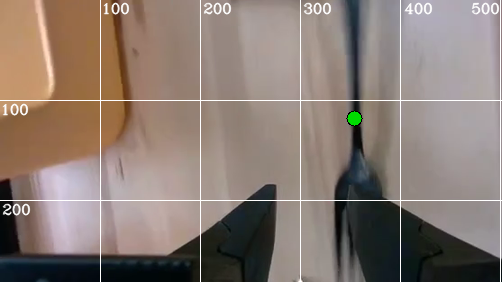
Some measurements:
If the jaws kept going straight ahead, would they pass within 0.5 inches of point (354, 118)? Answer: no
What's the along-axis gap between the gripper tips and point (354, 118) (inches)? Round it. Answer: 2 inches
